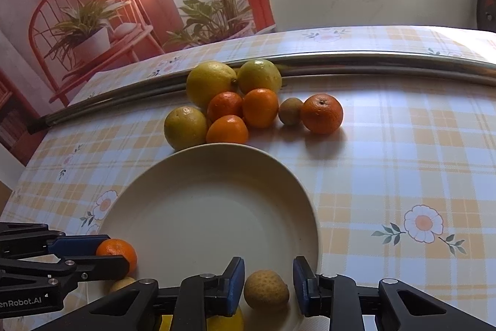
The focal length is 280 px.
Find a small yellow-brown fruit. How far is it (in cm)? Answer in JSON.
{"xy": [266, 293], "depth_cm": 13.2}
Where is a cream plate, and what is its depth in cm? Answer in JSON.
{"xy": [213, 202], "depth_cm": 22.7}
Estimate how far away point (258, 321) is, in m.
0.146
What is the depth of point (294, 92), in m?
0.284
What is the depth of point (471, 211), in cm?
16.6
